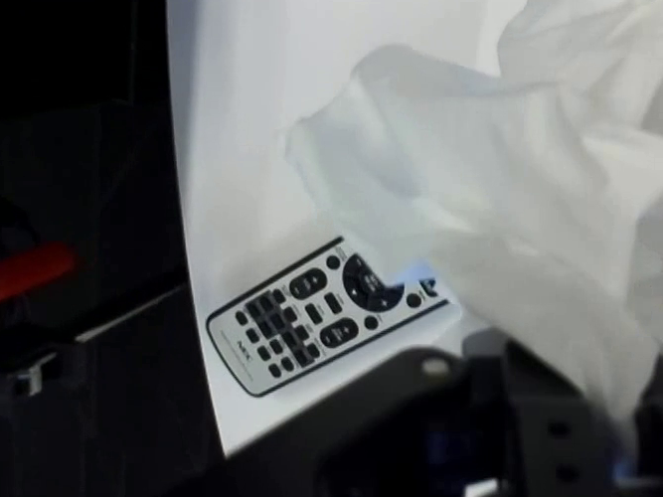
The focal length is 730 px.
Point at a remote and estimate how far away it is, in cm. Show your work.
Location: (323, 308)
Opposite edges: (299, 260), (345, 353)
Size in the image = √((345 - 299)² + (353 - 260)²) = 104 px
Real size ≈ 4.9 cm
Depth = focal length × real size / size in the image = 730 × 4.9 / 104 = 34.4 cm
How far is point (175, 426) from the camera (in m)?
1.47
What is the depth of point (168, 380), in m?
1.44
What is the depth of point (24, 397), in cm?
33.0
